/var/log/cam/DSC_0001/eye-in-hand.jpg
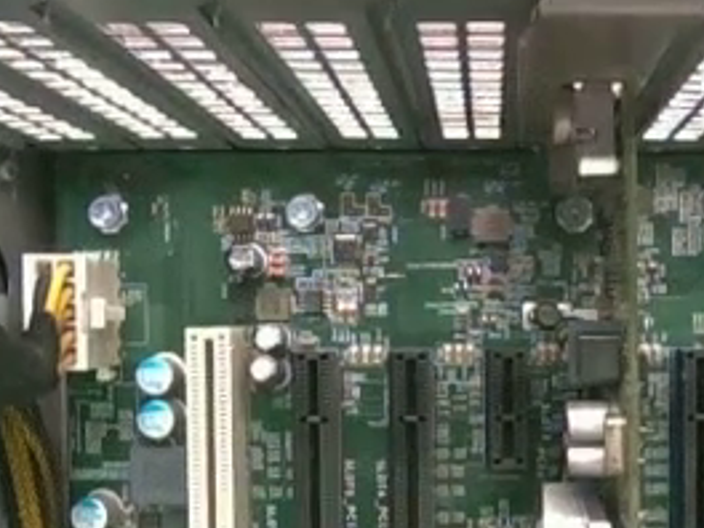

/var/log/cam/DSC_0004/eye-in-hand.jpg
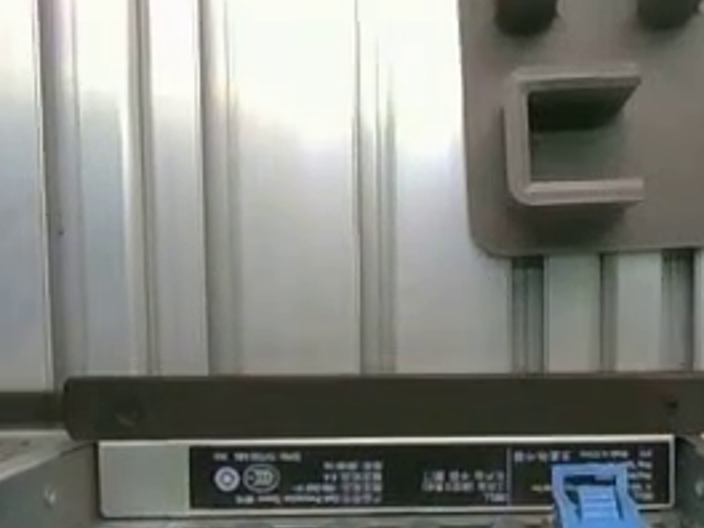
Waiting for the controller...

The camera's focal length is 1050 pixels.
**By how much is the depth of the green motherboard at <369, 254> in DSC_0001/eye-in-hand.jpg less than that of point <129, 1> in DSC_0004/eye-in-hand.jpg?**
5.8 cm

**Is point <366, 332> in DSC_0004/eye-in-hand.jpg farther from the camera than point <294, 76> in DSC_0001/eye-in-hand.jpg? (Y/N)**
Y

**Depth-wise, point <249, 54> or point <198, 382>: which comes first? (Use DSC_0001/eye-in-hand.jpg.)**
Point <249, 54>

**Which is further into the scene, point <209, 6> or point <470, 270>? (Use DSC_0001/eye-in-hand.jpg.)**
Point <470, 270>

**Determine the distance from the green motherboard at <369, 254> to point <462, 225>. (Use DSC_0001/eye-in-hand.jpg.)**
About 2.1 cm

